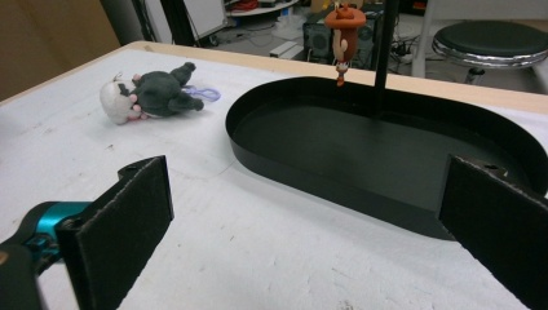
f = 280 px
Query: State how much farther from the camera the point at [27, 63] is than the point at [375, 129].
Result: approximately 119.0 cm
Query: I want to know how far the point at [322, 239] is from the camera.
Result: approximately 22.0 cm
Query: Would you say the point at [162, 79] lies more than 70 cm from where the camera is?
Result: no
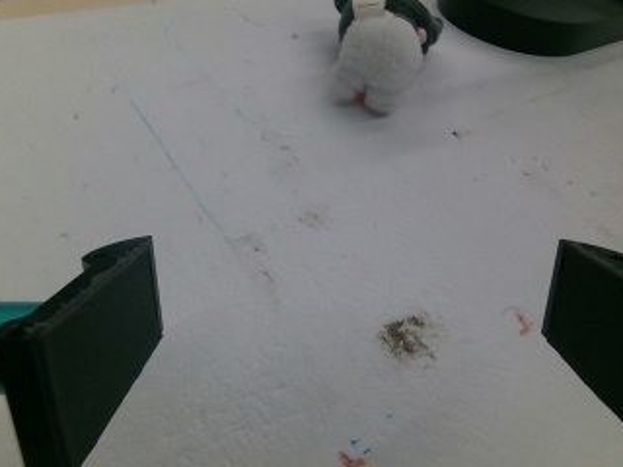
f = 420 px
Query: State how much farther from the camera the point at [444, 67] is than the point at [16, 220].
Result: approximately 14.9 cm
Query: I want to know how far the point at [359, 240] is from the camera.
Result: approximately 20.7 cm
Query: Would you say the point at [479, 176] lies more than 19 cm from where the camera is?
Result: yes
